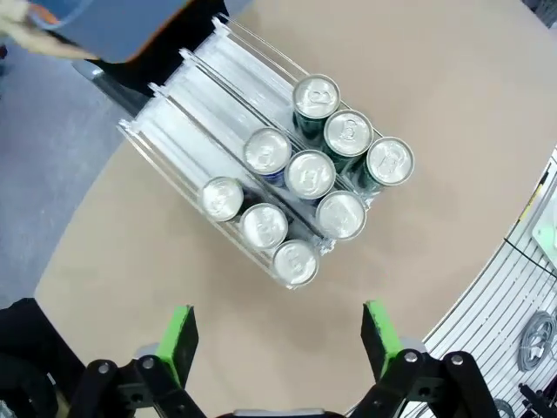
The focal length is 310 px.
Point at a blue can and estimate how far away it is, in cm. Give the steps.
Location: (267, 150)
Edge pixels: (261, 177), (272, 128)
Apparent span = sqrt((272 - 261)**2 + (177 - 128)**2) = 50 px
True span ~ 5.4 cm
Depth = focal length * true span / apparent span = 310 * 5.4 / 50 = 33.5 cm
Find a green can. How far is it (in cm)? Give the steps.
Location: (316, 95)
Edge pixels: (292, 99), (329, 115)
Apparent span = sqrt((329 - 292)**2 + (115 - 99)**2) = 40 px
True span ~ 4.3 cm
Depth = focal length * true span / apparent span = 310 * 4.3 / 40 = 33.3 cm
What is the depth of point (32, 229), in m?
1.46
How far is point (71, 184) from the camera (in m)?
1.44
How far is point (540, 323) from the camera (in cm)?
52.8
